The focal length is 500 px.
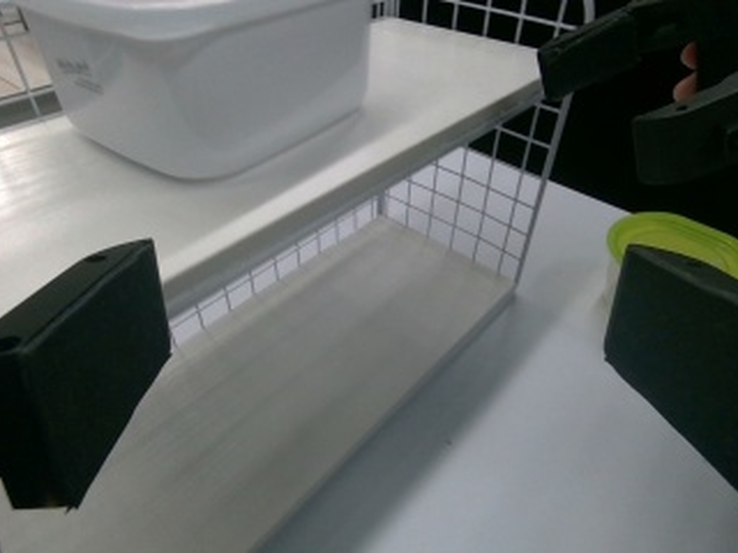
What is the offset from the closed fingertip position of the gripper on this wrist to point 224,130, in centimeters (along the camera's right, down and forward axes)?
(-5.9, -5.5, 6.8)

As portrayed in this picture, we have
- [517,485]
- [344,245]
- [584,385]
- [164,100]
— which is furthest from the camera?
[344,245]

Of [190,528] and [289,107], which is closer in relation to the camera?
[289,107]

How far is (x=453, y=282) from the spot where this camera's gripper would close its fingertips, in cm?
32.5

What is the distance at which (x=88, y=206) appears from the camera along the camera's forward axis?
0.591 feet

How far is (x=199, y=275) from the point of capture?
0.16 meters

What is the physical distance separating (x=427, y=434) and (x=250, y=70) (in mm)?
255

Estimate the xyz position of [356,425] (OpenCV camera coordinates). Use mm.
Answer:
(-8, 96, 325)

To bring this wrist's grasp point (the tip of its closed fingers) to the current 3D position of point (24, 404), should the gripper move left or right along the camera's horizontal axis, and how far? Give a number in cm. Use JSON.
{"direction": "left", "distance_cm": 4.9}

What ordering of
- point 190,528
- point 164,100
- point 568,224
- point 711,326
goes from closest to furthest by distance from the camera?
point 711,326 → point 164,100 → point 190,528 → point 568,224

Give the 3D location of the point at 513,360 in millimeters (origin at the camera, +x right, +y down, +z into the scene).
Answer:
(111, 65, 389)

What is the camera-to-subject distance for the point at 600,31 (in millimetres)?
225

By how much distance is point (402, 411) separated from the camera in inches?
13.80

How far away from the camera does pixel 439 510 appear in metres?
0.30

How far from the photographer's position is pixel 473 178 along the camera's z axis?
0.59 m

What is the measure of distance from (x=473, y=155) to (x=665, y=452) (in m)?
0.41

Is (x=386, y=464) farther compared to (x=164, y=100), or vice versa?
(x=386, y=464)

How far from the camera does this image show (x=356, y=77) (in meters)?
0.23

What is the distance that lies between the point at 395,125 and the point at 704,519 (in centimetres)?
29.5

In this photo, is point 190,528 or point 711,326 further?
point 190,528

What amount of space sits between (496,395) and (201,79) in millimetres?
290

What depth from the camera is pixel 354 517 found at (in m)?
0.29

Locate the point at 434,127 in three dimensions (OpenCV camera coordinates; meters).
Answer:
(0.030, -0.068, 0.230)

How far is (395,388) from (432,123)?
0.19 metres

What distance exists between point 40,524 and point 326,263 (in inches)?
10.70

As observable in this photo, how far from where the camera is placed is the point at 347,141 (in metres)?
0.22

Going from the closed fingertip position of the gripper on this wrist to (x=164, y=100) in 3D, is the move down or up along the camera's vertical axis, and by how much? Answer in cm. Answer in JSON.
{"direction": "up", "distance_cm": 6.2}
